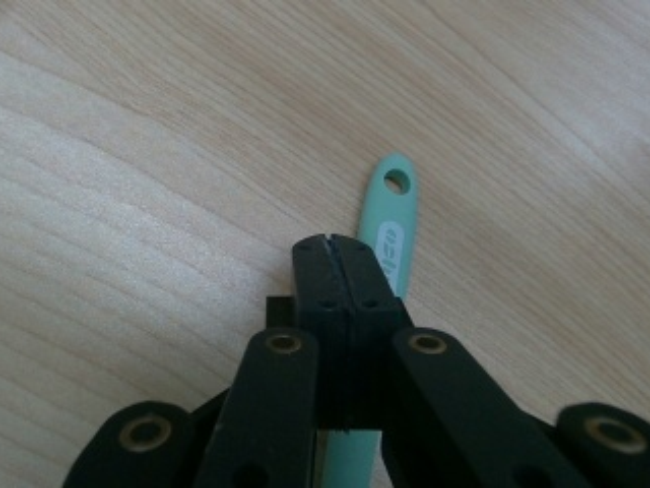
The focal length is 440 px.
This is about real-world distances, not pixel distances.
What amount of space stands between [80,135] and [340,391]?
0.290 feet

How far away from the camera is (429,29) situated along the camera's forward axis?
144mm

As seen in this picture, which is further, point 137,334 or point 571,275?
point 571,275

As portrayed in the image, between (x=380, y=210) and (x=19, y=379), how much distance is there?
0.312 feet

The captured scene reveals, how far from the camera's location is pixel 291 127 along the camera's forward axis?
123 mm

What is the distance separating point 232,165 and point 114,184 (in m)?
0.03

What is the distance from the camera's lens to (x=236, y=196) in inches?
4.49

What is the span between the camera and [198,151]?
4.49 inches

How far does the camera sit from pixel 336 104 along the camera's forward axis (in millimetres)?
128

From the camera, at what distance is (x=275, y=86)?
12.4 centimetres

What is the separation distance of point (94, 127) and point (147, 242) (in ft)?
0.11

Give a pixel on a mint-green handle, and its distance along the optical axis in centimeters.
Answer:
(388, 218), 12.0 centimeters

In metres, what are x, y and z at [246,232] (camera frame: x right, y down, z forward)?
(-0.020, -0.003, 0.113)

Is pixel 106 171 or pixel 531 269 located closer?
pixel 106 171

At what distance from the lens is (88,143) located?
0.350 feet

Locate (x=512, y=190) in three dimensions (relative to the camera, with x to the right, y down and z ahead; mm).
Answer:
(56, -16, 138)

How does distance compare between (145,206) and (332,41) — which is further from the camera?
(332,41)

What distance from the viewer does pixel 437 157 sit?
0.438 ft
